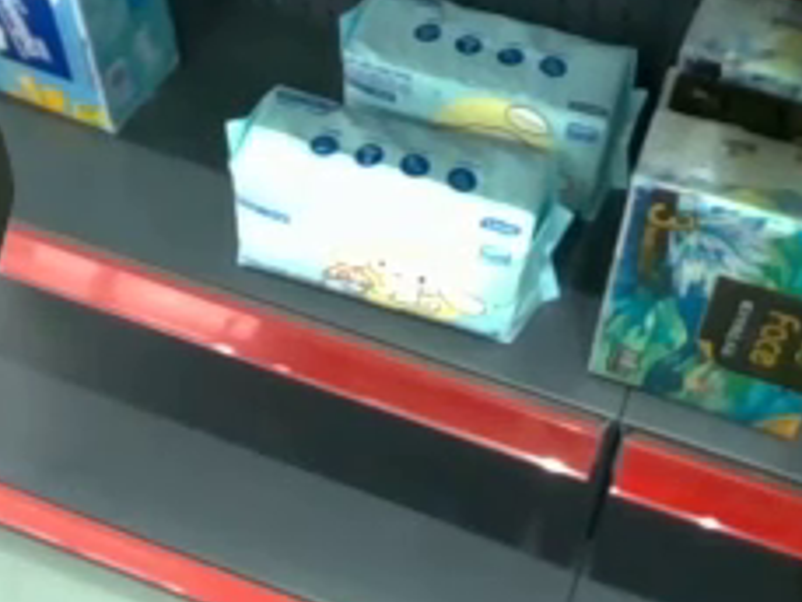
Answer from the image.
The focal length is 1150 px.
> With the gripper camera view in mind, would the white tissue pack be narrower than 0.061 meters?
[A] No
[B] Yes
A
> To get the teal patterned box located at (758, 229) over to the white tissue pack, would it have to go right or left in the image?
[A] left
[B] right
A
